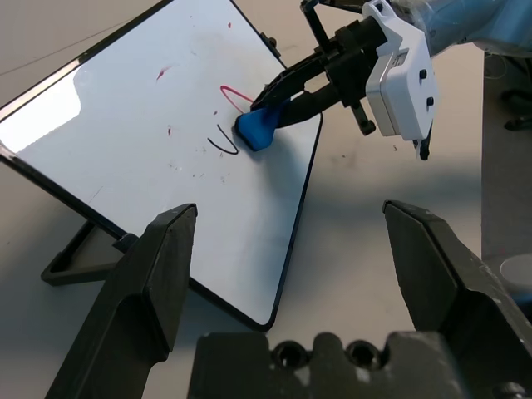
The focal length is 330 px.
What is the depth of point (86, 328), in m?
0.071
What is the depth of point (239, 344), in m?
0.063
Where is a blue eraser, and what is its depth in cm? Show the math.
Location: (257, 130)
Endpoints: (260, 109), (270, 143)
Size in the image = √((270 - 260)² + (143 - 109)²) = 35 px
Physical size ≈ 3.0 cm
Depth = focal length × physical size / size in the image = 330 × 3.0 / 35 = 28.3 cm
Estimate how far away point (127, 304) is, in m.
0.078
